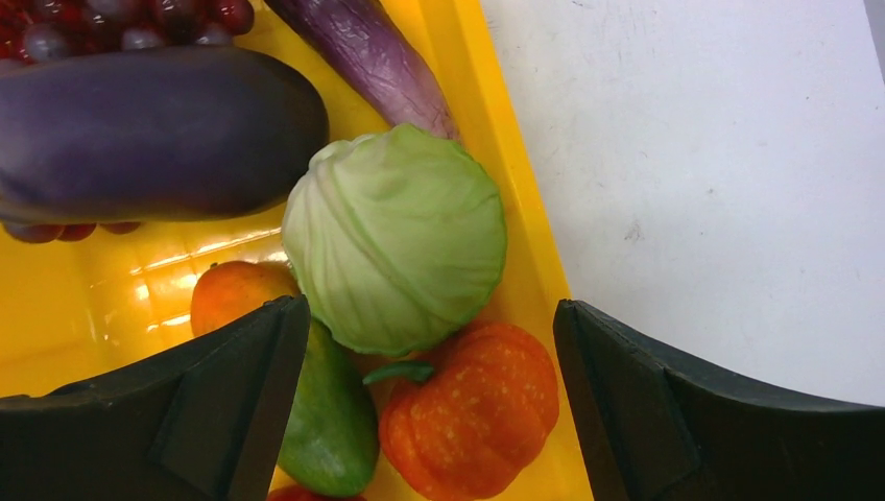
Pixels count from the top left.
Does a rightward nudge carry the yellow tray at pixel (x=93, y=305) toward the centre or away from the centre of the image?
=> toward the centre
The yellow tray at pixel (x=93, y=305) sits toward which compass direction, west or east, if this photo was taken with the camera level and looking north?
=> west
